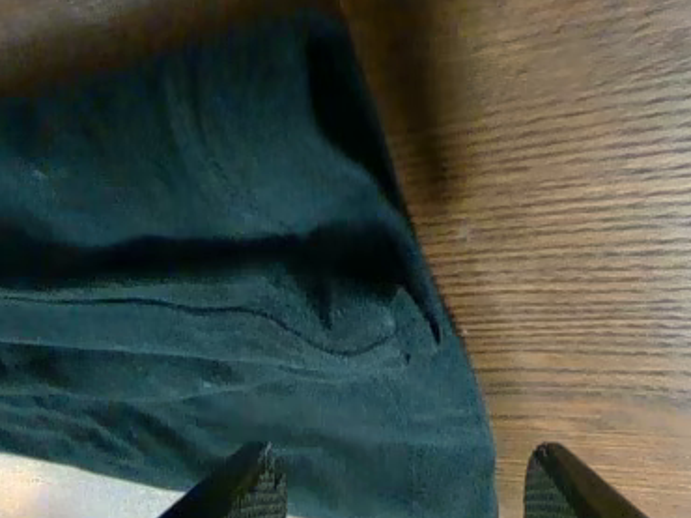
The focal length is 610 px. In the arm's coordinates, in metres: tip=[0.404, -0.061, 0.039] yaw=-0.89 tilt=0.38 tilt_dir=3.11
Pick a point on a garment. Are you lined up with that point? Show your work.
Garment: pixel (122, 290)
Spot straight below the gripper: (454, 288)
Offset right in the image ~ -0.060 m
Offset up in the image ~ 0.007 m
Image right, in the arm's axes = (cos(yaw), sin(yaw)) = (cos(-0.89), sin(-0.89)) = (0.629, -0.777)
Image up, in the arm's axes = (-sin(yaw), cos(yaw)) = (0.777, 0.629)
Move = offset right * image right + offset up * image up = -0.060 * (0.629, -0.777) + 0.007 * (0.777, 0.629) = (-0.032, 0.051) m
Target = tip + move = (0.404, -0.061) + (-0.032, 0.051) = (0.372, -0.010) m
Length of the move = sqrt((-0.032)**2 + 0.051**2) = 0.060 m
Lined up (within 0.02 m)? 0.060 >= 0.02, so no
